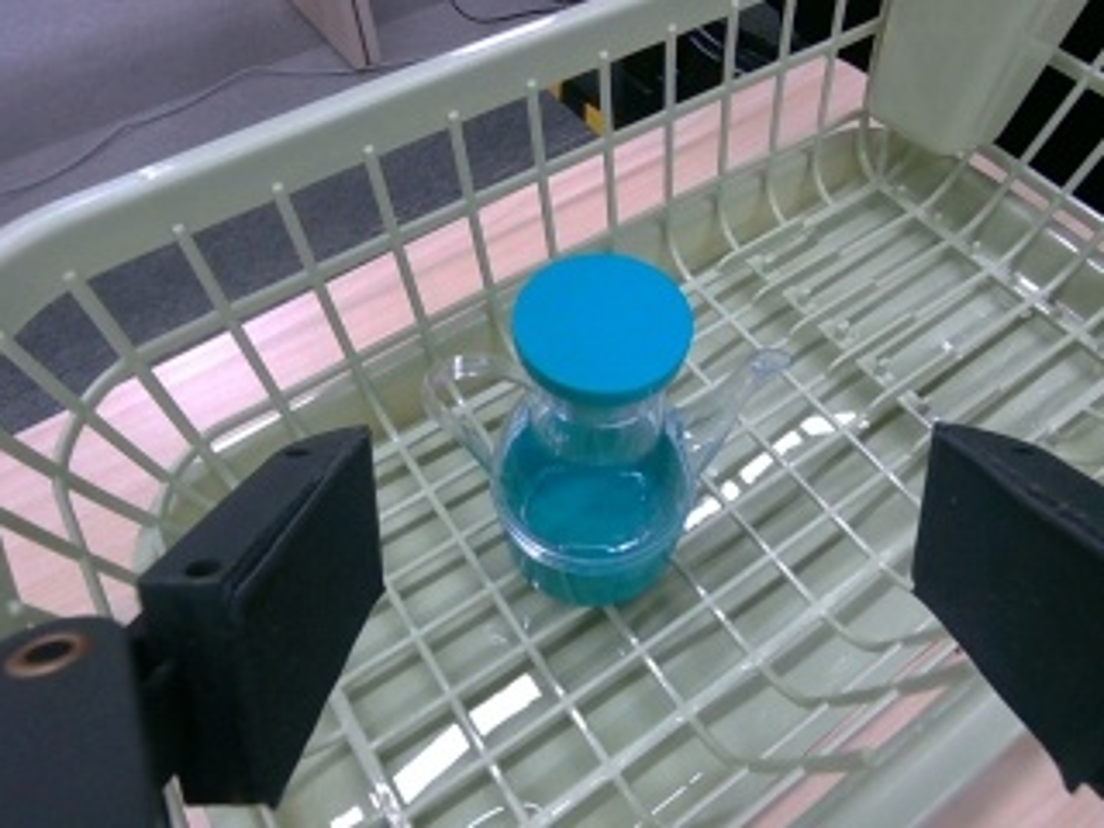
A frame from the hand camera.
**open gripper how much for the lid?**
4.1 centimetres.

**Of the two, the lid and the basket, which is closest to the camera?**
The lid.

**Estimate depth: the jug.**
19.5 centimetres.

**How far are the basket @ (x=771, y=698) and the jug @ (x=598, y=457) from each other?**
13.2 centimetres.

